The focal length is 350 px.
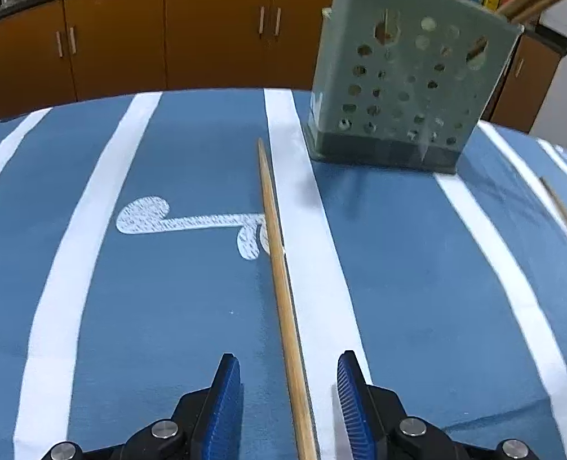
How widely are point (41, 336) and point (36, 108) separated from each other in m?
1.48

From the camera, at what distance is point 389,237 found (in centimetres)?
20.8

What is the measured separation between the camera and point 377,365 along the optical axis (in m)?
0.14

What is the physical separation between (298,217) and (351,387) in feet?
0.42

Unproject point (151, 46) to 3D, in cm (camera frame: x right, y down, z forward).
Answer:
(-49.2, -70.8, 111.7)

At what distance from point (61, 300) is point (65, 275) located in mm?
17

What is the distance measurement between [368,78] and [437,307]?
0.15 metres

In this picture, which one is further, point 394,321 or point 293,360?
point 394,321

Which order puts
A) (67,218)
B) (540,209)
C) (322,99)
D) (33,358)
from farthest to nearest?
(540,209) > (322,99) > (67,218) > (33,358)

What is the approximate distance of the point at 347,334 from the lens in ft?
0.51

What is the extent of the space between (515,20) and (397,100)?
11.5cm

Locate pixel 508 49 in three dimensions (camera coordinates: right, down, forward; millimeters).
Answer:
(159, -137, 188)

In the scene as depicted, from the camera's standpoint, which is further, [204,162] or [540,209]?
[540,209]

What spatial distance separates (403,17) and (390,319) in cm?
18.1

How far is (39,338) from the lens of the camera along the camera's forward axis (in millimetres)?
134

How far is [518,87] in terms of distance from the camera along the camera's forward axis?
4.705 ft

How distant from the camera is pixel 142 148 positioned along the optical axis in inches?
9.97

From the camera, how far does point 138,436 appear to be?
6.8 cm

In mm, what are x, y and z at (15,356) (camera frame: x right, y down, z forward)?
(-132, 56, 124)

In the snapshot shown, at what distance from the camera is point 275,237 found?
19.3 cm

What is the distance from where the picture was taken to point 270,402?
12.9 cm

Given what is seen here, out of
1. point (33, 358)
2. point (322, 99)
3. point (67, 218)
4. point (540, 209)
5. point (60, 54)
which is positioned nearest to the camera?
point (33, 358)

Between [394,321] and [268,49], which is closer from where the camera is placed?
[394,321]
